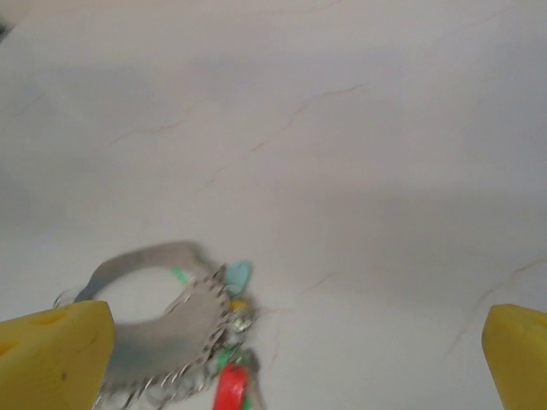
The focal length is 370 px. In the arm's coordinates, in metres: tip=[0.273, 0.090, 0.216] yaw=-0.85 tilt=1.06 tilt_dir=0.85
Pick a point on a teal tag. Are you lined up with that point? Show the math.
Teal tag: pixel (237, 274)
Going straight down, the gripper lands at: (359, 389)
Offset right in the image ≈ -0.099 m
Offset up in the image ≈ 0.091 m
Image right, in the arm's axes = (cos(yaw), sin(yaw)) = (cos(-0.85), sin(-0.85)) = (0.660, -0.751)
Image up, in the arm's axes = (-sin(yaw), cos(yaw)) = (0.751, 0.660)
Move = offset right * image right + offset up * image up = -0.099 * (0.660, -0.751) + 0.091 * (0.751, 0.660) = (0.003, 0.134) m
Goal = tip + move = (0.273, 0.090) + (0.003, 0.134) = (0.276, 0.224) m
Length of the move = sqrt(0.003^2 + 0.134^2) = 0.134 m
Lined up (within 0.02 m)? 0.134 >= 0.02, so no
